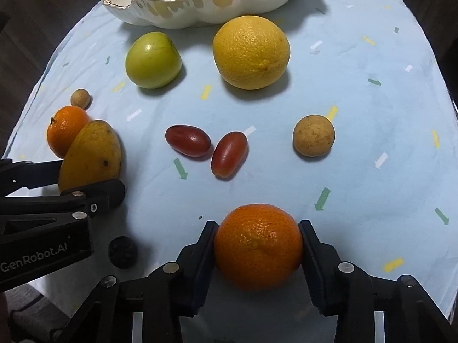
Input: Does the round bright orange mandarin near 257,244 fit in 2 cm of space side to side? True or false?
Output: false
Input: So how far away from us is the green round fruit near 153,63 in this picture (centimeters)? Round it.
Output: 13 cm
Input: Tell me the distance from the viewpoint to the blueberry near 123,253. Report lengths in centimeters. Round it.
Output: 11 cm
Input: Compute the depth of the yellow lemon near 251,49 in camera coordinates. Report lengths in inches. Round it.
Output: 5 in
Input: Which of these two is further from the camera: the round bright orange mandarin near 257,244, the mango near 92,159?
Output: the mango
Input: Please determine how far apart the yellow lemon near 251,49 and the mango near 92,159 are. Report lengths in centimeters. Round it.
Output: 12 cm
